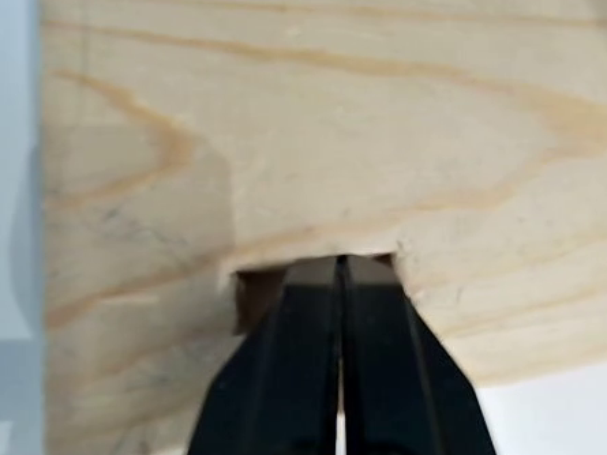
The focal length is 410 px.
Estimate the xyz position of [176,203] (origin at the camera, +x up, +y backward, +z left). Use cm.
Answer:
(0.6, -10.2, 3.0)

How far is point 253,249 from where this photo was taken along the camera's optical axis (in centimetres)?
10.0

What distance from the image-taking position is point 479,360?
3.82 inches

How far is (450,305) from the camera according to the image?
0.100 metres

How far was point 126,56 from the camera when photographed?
0.114m

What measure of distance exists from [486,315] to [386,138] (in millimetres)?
53

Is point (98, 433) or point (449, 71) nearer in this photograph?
point (98, 433)

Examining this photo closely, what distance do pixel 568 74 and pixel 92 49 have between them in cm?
13.5

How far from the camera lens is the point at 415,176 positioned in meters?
0.110

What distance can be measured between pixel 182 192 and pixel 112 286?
2.7cm

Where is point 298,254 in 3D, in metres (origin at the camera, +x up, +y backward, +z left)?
(-0.007, -0.100, 0.001)

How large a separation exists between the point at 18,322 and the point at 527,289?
0.460ft

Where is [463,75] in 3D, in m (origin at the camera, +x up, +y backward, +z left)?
(0.044, -0.121, -0.047)

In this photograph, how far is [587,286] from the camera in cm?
10.4

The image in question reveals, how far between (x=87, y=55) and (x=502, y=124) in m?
0.113

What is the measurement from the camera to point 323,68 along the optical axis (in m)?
0.118

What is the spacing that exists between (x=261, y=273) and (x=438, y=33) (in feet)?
0.293

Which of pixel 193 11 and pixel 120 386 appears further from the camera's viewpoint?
pixel 193 11

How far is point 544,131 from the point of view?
11.7 centimetres

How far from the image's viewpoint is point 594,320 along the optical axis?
0.335 ft
